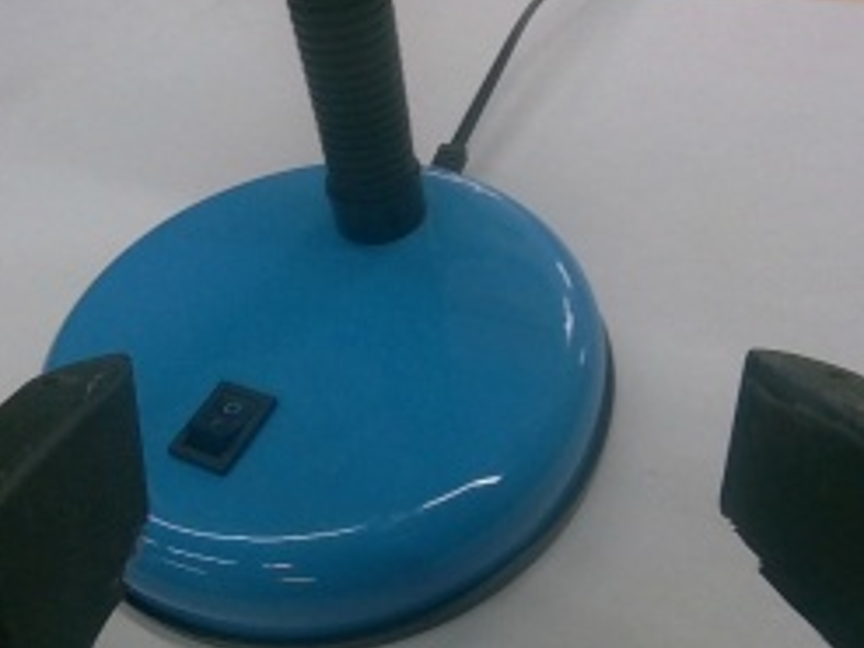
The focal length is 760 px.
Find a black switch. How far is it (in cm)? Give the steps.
Location: (225, 425)
Opposite edges: (196, 462), (251, 389)
Apparent size = √((251 - 196)² + (462 - 389)²) = 91 px
Actual size ≈ 2.0 cm
Depth = focal length × actual size / apparent size = 760 × 2.0 / 91 = 16.7 cm
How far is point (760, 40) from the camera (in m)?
0.273
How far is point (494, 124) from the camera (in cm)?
26.2
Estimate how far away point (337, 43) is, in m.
0.159
